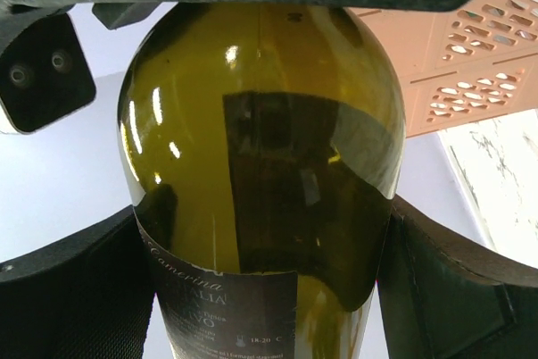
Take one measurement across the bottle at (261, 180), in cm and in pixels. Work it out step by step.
Physical size: about 6.3 cm
Edge pixels: (128, 180), (396, 180)
Size in pixels = 396 - 128 = 268 px
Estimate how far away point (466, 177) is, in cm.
63.3
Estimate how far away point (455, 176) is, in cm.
67.2
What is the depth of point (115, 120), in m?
0.758
